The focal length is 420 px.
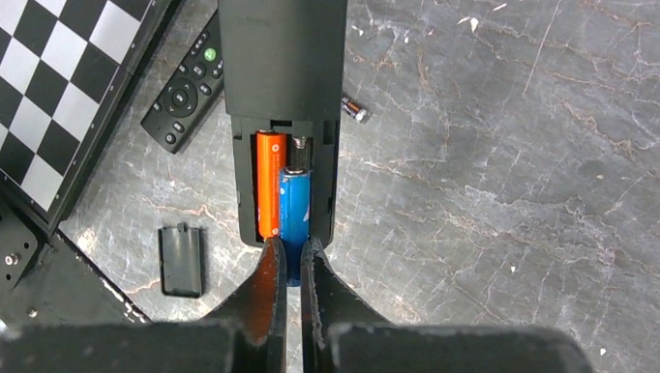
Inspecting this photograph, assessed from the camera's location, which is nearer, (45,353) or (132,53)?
(45,353)

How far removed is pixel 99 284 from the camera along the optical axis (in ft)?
1.158

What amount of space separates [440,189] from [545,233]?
69 millimetres

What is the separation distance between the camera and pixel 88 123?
0.323m

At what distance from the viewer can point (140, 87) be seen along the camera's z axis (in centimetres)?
33.3

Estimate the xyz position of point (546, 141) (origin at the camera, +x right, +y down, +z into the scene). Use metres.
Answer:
(0.134, -0.028, 0.270)

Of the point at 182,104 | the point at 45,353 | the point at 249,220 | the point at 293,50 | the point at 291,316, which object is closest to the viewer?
the point at 45,353

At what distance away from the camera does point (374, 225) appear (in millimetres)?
297

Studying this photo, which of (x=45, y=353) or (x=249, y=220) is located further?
(x=249, y=220)

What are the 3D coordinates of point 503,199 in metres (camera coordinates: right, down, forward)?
(0.111, 0.009, 0.277)

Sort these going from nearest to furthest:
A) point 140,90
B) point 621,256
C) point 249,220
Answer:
1. point 249,220
2. point 621,256
3. point 140,90

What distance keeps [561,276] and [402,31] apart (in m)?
0.189

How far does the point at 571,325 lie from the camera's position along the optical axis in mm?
272

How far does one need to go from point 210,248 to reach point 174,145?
0.282 ft

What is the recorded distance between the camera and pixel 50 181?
0.335 meters

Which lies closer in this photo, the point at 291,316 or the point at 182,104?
the point at 291,316

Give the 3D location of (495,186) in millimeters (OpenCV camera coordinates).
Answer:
(106, 0, 278)

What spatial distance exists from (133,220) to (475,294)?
0.274m

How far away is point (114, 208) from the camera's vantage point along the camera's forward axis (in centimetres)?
34.6

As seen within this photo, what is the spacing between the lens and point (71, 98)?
32.5 centimetres

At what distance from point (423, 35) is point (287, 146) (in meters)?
0.181

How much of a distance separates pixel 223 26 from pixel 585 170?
238mm

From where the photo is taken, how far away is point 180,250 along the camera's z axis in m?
0.328
